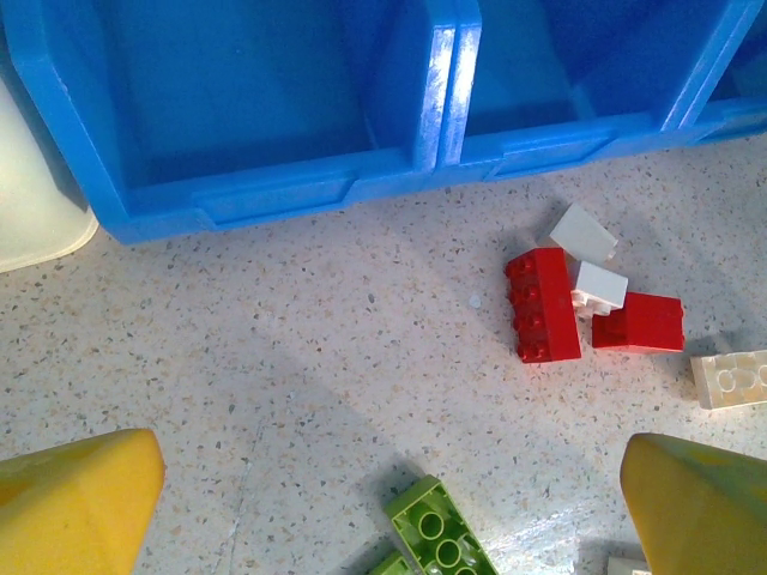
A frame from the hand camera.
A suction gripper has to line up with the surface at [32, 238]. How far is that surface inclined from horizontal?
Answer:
90 deg
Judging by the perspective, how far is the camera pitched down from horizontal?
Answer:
73 deg
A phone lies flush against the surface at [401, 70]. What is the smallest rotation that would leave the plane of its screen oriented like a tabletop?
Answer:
89 deg
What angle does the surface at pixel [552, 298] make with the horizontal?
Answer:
3 deg
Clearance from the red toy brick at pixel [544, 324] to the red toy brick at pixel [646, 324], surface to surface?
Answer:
0.030 m
